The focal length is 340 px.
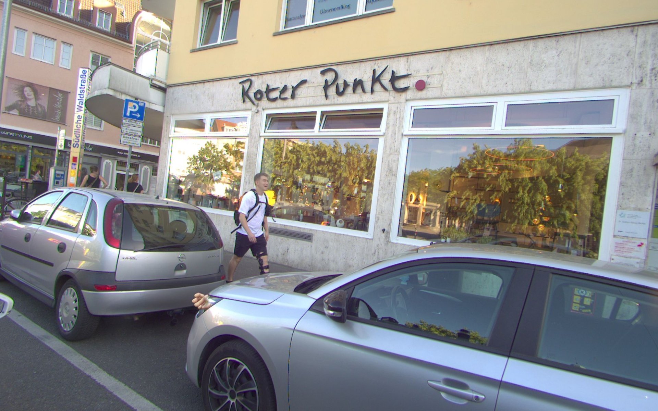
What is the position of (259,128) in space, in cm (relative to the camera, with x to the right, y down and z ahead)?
(-173, -202, 824)

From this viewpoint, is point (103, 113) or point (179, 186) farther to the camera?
point (103, 113)

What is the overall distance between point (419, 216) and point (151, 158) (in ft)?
66.0

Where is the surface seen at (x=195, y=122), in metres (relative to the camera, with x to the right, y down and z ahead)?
(-4.44, -2.93, 11.15)

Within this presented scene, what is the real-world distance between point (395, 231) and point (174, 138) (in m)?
7.24

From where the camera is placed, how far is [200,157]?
36.5 ft

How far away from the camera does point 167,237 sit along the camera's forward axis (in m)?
3.78

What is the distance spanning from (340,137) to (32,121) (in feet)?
79.6

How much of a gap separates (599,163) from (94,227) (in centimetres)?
874

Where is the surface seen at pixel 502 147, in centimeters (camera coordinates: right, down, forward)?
(326, -123, 640)

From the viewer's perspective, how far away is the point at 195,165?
1094cm

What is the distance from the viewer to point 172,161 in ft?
33.5

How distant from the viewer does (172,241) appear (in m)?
3.59

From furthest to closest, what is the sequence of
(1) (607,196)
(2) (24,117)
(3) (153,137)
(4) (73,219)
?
(2) (24,117) → (3) (153,137) → (1) (607,196) → (4) (73,219)

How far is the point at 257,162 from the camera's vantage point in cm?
823

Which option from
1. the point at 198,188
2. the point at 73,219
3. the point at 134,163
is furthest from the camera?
the point at 134,163

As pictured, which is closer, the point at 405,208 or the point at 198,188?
the point at 405,208

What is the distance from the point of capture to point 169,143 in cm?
1009

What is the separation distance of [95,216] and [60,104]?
2528 cm

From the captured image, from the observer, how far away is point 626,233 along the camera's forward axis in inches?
185

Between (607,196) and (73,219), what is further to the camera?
(607,196)

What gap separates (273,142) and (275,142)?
0.06 meters

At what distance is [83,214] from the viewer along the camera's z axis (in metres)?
3.40
